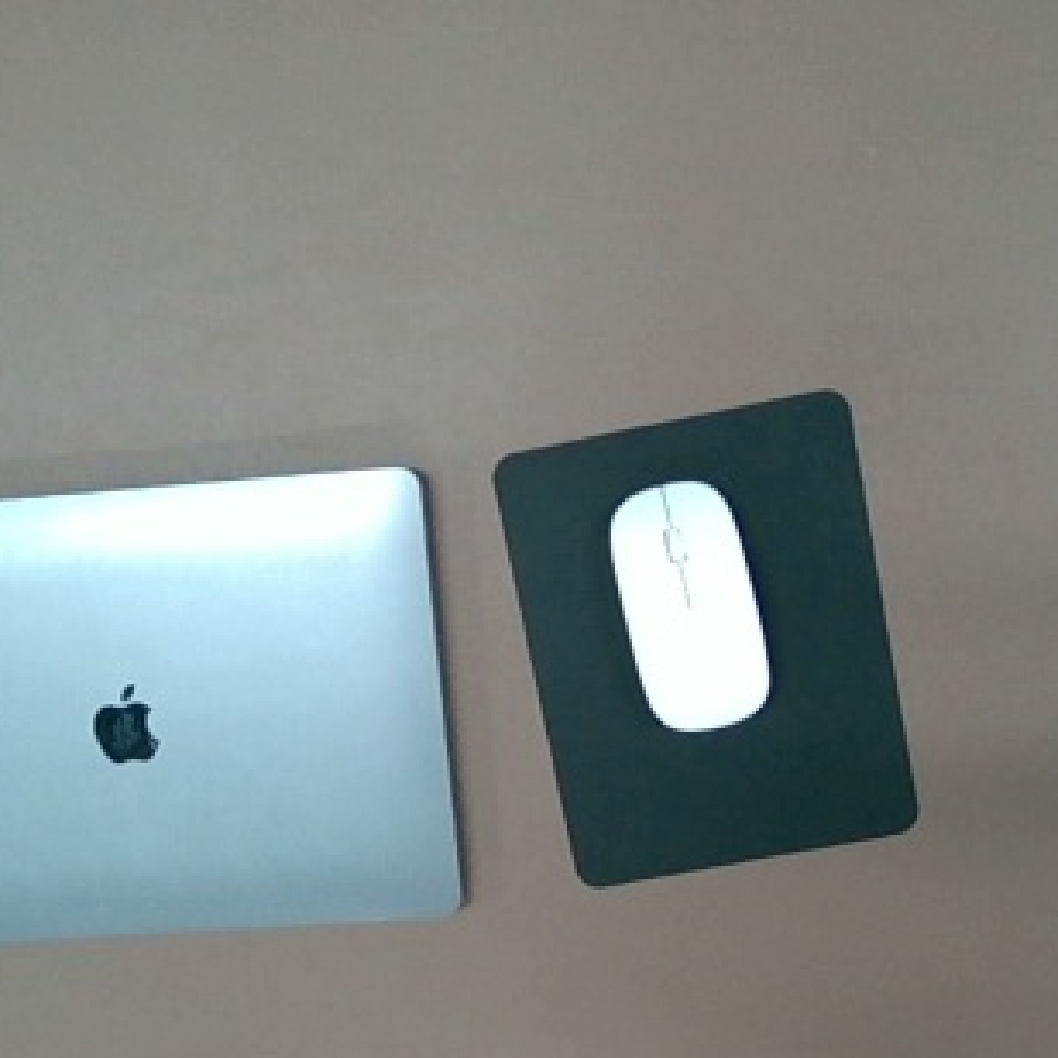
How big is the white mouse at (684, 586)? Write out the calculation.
True size ≈ 11.1 cm
Opposite edges: (661, 485), (717, 725)
Size in pixels = √((717 − 661)² + (725 − 485)²) = 246 px
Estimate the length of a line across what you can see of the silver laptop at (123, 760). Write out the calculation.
True size ≈ 21.0 cm
Opposite edges: (102, 495), (138, 933)
Size in pixels = √((138 − 102)² + (933 − 495)²) = 439 px
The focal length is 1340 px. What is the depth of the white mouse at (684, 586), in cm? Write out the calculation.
Distance from the camera = focal length × true size ÷ size in pixels = 1340 × 11.1 ÷ 246 = 60.5 cm
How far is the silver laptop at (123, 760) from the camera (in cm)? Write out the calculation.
Distance from the camera = focal length × true size ÷ size in pixels = 1340 × 21.0 ÷ 439 = 64.1 cm
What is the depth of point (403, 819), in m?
0.627
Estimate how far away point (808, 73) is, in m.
0.579
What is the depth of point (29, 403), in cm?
61.2
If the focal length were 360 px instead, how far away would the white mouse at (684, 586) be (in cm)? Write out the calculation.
Distance from the camera = focal length × true size ÷ size in pixels = 360 × 11.1 ÷ 246 = 16.2 cm
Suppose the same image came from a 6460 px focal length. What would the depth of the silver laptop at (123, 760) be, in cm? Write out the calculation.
Distance from the camera = focal length × true size ÷ size in pixels = 6460 × 21.0 ÷ 439 = 309.0 cm
